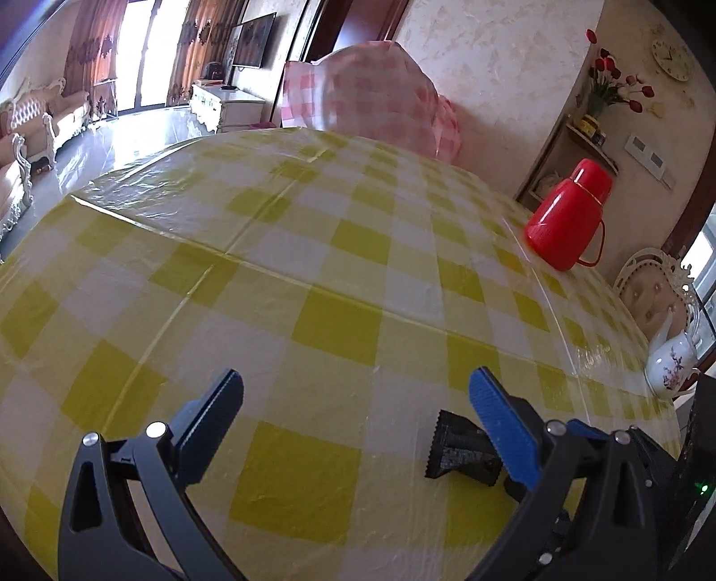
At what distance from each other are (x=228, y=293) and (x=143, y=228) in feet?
0.389

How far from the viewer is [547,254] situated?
454 millimetres

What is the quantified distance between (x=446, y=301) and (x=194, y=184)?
0.300m

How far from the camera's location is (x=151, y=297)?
0.150m

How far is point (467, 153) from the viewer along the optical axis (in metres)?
1.062

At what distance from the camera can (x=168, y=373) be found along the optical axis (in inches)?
4.87

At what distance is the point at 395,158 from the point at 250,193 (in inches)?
15.76

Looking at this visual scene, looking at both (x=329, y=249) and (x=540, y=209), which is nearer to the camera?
(x=329, y=249)

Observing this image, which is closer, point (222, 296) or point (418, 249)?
point (222, 296)

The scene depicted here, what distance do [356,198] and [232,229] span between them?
0.175 meters

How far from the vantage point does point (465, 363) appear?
20.3 centimetres

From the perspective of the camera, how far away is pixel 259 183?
0.295 m

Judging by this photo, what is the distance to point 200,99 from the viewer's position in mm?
2457

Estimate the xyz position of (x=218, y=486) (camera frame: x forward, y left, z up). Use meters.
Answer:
(0.096, 0.066, -0.091)

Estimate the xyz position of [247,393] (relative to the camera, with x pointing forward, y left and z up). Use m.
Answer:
(0.136, 0.060, -0.054)

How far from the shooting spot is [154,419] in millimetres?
103

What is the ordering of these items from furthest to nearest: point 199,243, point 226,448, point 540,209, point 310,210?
point 540,209
point 310,210
point 199,243
point 226,448

